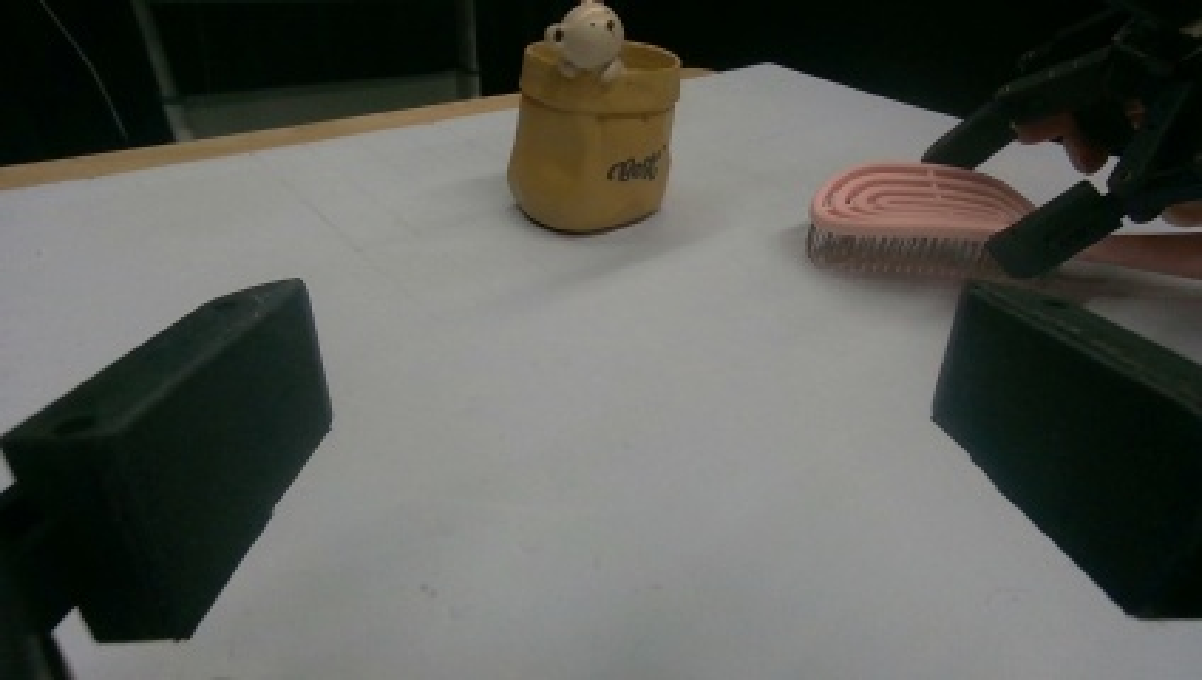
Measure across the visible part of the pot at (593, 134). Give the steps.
Actual size ~ 7.3 cm
Edge pixels: (521, 111), (670, 130)
Size in pixels = sqrt((670 - 521)**2 + (130 - 111)**2) = 150 px
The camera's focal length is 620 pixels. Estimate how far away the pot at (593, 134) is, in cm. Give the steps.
Depth = focal length * actual size / size in pixels = 620 * 7.3 / 150 = 30.2 cm
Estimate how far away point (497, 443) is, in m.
0.19
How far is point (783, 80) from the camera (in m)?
0.61
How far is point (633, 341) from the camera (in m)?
0.24
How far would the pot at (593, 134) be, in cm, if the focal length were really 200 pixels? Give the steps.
Depth = focal length * actual size / size in pixels = 200 * 7.3 / 150 = 9.7 cm
